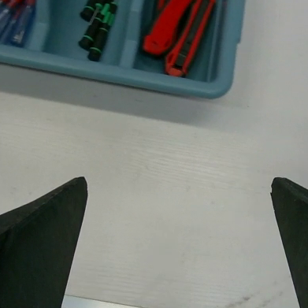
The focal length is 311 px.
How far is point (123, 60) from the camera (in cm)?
40.7
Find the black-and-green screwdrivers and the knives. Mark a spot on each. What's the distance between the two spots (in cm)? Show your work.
Black-and-green screwdrivers: at (101, 10), depth ≈ 45.7 cm
Knives: at (172, 12), depth ≈ 43.0 cm
Offset in the image plane ≈ 10.8 cm
Depth offset = 45.7 - 43.0 = 2.7 cm
Total distance = √(offset in the image plane² + depth offset²) = √(10.8² + 2.7²) = 11.1 cm
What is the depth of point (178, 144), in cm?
44.2
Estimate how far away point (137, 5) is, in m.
0.40
